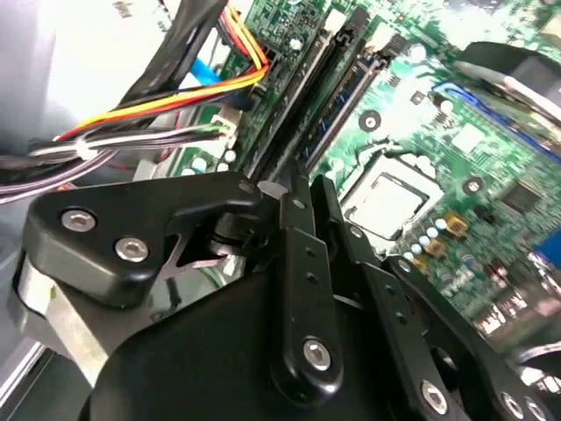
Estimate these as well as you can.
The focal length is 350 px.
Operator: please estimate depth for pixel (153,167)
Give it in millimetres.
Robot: 209 mm or so.
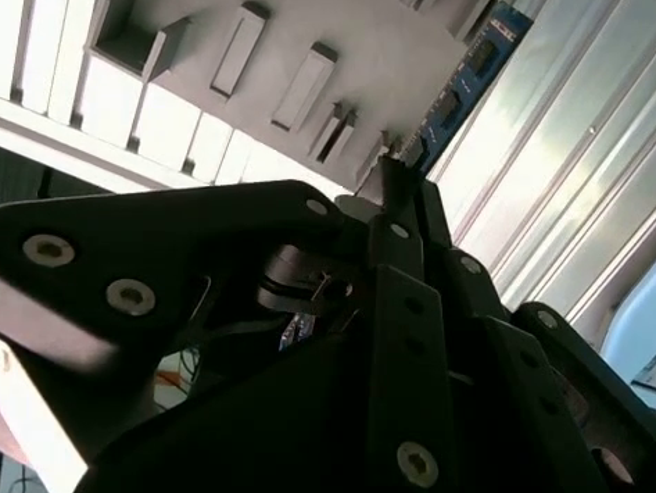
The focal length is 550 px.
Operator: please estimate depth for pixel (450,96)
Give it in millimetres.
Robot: 155 mm or so.
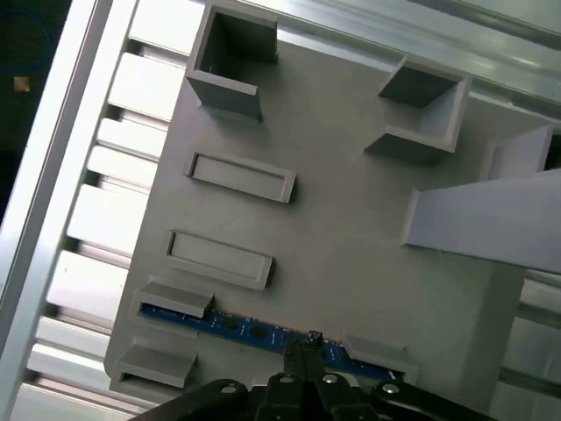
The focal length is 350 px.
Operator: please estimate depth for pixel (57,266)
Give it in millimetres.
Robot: 197 mm or so.
